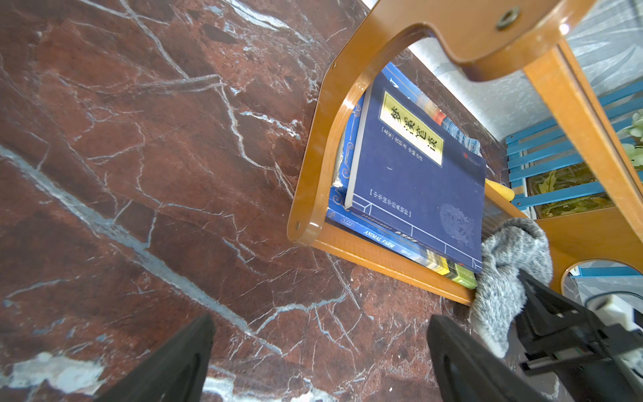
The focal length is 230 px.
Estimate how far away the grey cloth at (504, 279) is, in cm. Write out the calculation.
Real size ≈ 15.0 cm
Endpoints: (474, 329), (538, 226)
Size in the image = √((538 − 474)² + (329 − 226)²) = 121 px
Depth = focal length × real size / size in the image = 230 × 15.0 / 121 = 28.5 cm
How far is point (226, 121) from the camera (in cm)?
17.8
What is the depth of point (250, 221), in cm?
16.7
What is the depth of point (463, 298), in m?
0.242
